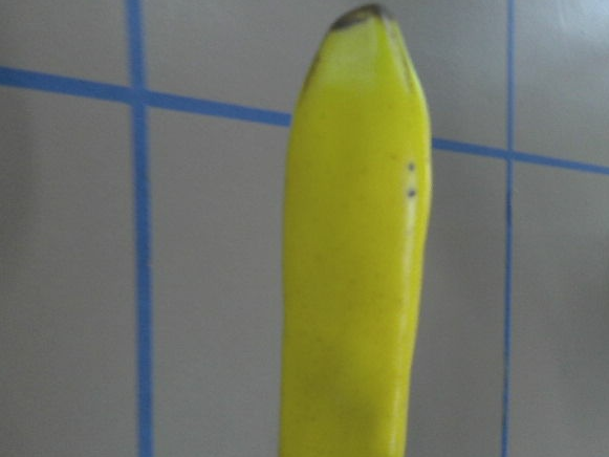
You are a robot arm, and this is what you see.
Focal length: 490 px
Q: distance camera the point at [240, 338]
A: 36.5 centimeters
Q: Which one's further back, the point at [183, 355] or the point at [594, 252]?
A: the point at [594, 252]
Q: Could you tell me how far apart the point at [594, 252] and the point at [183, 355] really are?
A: 62.3 centimeters
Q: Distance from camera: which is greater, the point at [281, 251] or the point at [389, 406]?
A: the point at [281, 251]
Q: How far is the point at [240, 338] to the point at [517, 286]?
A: 37.6 centimeters
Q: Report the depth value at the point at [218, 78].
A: 34.6 centimeters
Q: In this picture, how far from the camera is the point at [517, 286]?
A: 58.6 centimeters
